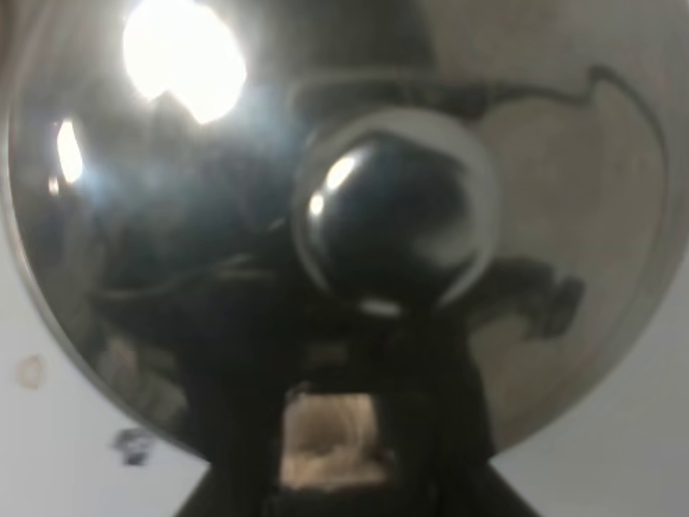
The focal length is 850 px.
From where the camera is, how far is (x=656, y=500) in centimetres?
26.5

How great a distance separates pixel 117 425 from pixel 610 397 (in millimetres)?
147

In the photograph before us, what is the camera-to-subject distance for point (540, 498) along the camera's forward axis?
257mm

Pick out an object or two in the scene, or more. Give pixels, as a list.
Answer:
- teapot [277, 113]

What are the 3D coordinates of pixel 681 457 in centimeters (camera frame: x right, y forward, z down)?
(10.3, 26.9, 6.1)

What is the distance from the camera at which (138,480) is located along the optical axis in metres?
0.233

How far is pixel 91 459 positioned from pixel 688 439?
0.179 m

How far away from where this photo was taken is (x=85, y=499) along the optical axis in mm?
230

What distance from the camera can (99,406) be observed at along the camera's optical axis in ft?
0.766

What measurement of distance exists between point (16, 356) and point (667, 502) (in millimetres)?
196

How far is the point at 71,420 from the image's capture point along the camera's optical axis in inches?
9.08

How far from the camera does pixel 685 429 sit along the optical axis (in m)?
0.270

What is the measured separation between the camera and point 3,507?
0.225m

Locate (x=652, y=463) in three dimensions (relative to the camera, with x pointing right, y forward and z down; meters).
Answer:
(0.093, 0.266, 0.062)
